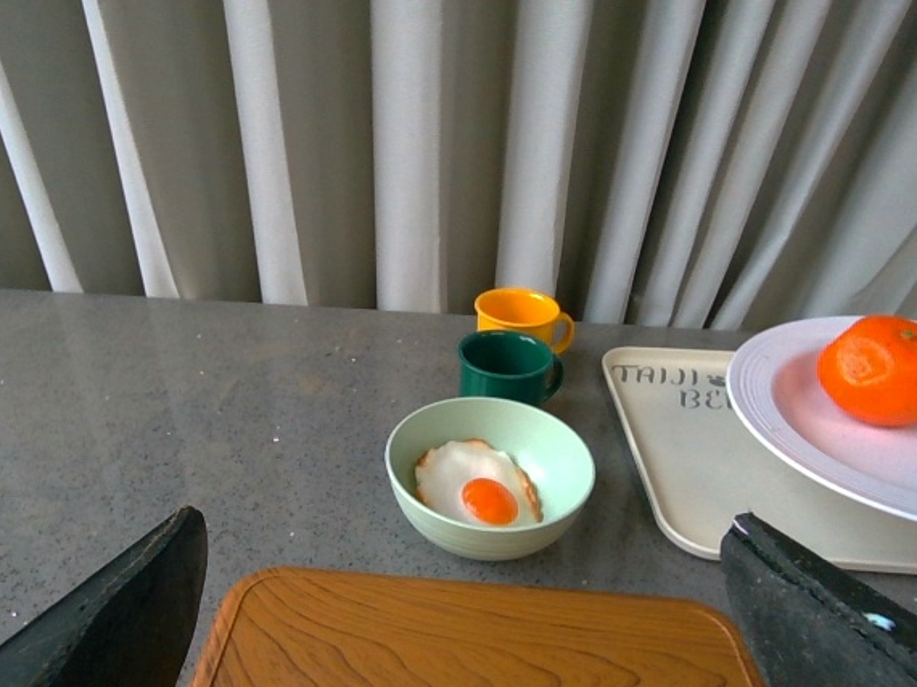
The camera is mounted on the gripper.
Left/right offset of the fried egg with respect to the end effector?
Right: 37mm
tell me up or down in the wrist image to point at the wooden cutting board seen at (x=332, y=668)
Down
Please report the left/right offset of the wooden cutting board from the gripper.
Left: 44mm
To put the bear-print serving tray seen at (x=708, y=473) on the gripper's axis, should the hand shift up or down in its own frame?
Down
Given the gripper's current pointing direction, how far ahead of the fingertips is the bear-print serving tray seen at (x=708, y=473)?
312mm
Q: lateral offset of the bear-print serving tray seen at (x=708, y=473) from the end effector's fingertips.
Right: 225mm
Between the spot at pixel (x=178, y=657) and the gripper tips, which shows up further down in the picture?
The spot at pixel (x=178, y=657)
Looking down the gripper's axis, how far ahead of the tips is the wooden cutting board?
138mm
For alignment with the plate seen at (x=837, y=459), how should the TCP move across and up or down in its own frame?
Right: 287mm / down: 183mm
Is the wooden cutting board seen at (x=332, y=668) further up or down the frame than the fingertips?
Down
